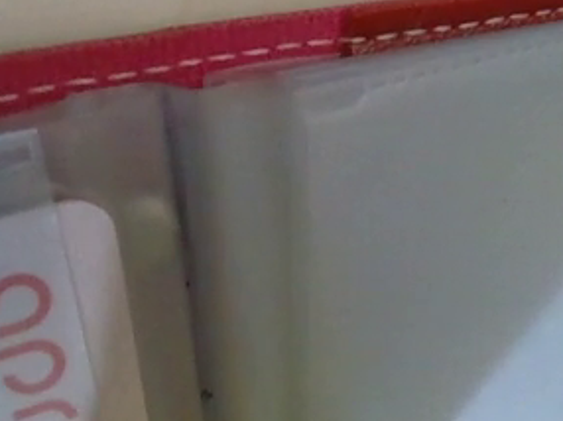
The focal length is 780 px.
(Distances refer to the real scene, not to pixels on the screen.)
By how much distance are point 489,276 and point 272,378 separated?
0.027m

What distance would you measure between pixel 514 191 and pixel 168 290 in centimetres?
3.8

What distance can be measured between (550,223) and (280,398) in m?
0.036

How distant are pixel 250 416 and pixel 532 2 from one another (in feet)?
0.163

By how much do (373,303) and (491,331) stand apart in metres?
0.019

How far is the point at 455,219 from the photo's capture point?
78 mm

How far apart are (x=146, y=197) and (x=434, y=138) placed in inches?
1.08

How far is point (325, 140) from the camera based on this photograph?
0.067 m

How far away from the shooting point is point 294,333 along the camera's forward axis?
2.91 inches

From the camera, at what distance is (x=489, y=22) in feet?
0.246

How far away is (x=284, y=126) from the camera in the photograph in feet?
0.215

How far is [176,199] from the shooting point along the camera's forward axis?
6.6cm

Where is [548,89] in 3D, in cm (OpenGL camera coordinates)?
(2.7, 1.2, -7.8)

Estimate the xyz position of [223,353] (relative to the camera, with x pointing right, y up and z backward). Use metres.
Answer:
(-0.005, -0.013, -0.072)

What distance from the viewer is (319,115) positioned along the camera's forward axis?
0.066m

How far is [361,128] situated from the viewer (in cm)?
6.9

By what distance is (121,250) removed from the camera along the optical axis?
0.212 ft

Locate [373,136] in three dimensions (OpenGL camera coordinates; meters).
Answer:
(0.008, 0.007, -0.070)
